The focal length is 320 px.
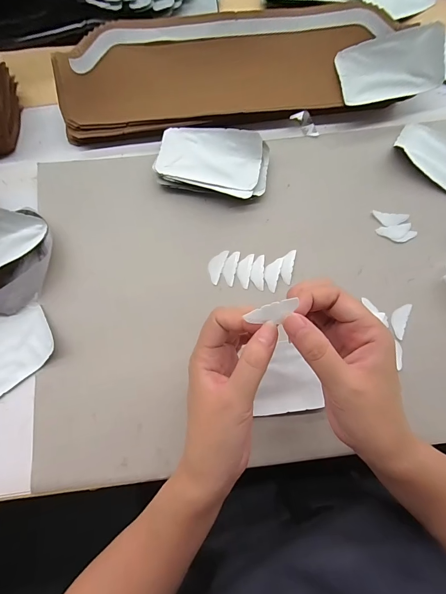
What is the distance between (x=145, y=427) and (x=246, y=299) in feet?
0.55

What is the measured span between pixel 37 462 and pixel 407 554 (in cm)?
32.7

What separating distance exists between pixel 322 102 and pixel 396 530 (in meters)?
0.44

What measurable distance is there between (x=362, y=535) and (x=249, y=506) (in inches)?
5.78

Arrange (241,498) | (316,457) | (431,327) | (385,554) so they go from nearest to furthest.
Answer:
1. (385,554)
2. (316,457)
3. (431,327)
4. (241,498)

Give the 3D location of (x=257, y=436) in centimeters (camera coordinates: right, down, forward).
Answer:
(3.4, 13.8, 31.2)

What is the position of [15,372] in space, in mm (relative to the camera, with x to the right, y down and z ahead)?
(-217, 80, 332)

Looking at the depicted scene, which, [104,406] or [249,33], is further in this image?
[249,33]

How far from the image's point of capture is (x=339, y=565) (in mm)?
232

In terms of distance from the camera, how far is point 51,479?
0.30m

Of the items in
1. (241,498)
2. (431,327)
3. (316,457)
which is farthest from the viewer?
(241,498)

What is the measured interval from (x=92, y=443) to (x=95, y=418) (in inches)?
0.89

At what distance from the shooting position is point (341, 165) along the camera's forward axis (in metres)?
0.38

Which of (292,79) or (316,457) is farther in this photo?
(292,79)

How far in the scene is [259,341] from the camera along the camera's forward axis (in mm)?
221

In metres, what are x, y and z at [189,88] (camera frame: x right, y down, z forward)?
(-0.041, -0.254, 0.387)

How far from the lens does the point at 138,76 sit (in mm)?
379

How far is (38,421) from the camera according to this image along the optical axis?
0.32 metres

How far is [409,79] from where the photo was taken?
374 millimetres

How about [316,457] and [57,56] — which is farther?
[57,56]

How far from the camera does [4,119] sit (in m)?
0.38

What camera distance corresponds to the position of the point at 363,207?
37.4 centimetres

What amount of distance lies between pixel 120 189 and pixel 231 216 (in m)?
0.14
